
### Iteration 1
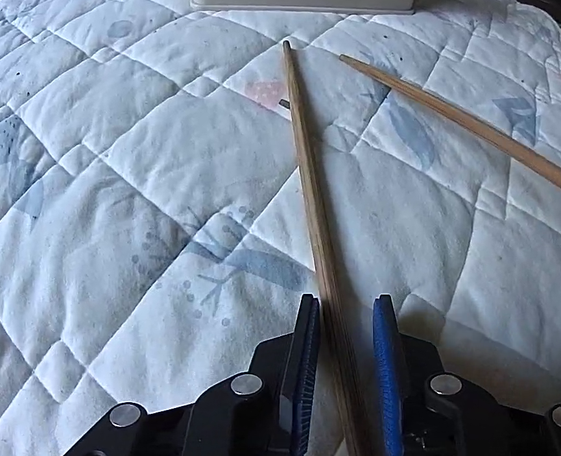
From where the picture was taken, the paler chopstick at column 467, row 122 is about 19.5 cm away.
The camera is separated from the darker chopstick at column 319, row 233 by 14.9 cm.
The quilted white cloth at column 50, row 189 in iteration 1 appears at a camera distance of 15.6 cm.
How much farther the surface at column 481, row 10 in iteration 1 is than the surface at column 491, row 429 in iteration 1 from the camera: 29.1 cm.

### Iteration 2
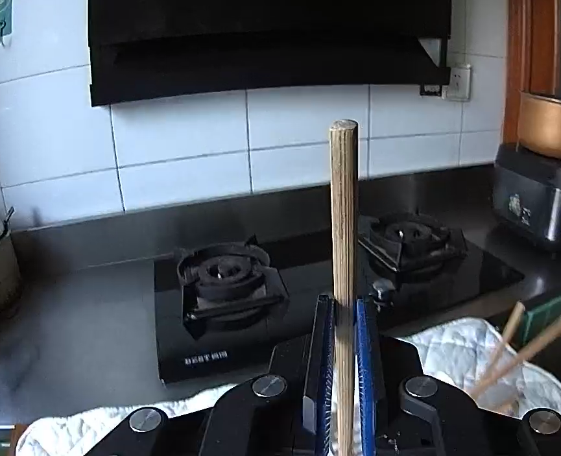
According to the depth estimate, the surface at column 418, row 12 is 87.3 cm from the camera.
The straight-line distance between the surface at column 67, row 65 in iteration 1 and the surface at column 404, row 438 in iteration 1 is 26.0 cm.
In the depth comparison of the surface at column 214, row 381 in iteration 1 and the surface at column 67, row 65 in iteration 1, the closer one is the surface at column 214, row 381 in iteration 1.

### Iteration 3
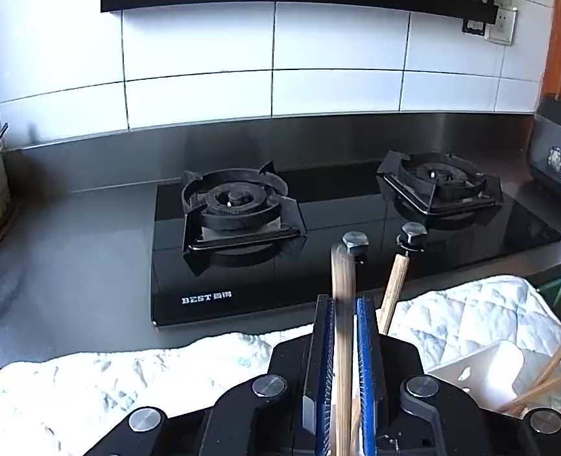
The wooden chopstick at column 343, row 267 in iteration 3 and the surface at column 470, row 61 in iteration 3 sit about 103.5 cm from each other.
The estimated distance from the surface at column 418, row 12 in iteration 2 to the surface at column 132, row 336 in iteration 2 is 99.1 cm.

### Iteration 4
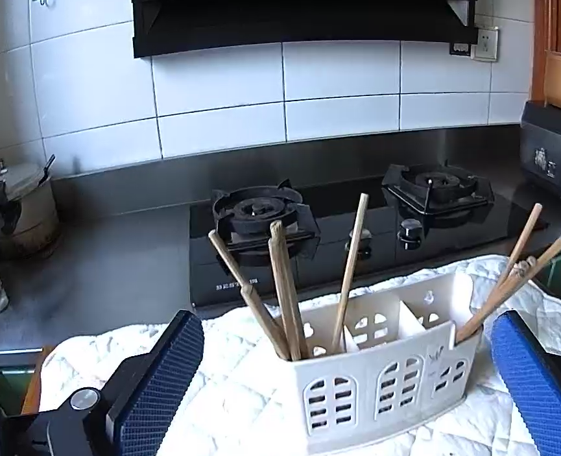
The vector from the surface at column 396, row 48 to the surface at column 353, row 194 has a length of 43.2 cm.

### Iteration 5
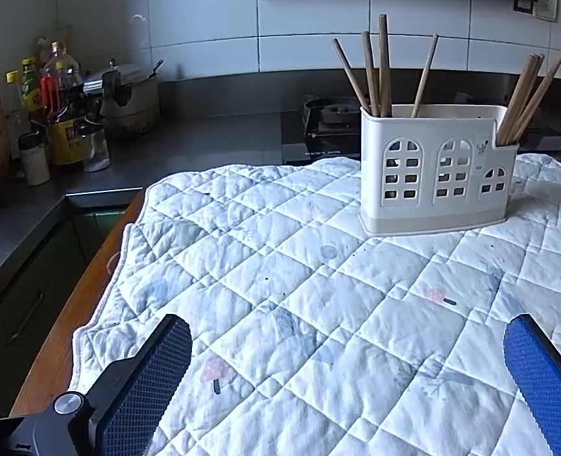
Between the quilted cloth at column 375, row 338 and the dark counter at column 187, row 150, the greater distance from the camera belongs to the dark counter.
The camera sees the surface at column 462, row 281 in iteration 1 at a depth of 14.5 cm.
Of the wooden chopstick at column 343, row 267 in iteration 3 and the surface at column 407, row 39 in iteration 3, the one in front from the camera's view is the wooden chopstick at column 343, row 267 in iteration 3.
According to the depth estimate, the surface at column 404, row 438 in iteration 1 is 6.7 cm from the camera.
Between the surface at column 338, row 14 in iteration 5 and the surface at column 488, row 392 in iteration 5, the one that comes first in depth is the surface at column 488, row 392 in iteration 5.
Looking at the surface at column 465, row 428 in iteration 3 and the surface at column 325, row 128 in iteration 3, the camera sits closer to the surface at column 465, row 428 in iteration 3.
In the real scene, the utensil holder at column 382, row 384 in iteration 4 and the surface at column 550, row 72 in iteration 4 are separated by 93.1 cm, point to point.
